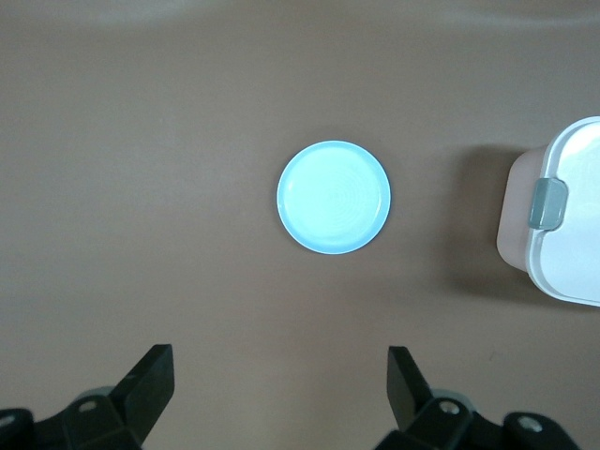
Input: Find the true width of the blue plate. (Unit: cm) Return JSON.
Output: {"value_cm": 18.7}
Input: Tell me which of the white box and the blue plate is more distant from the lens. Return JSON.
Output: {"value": "blue plate"}
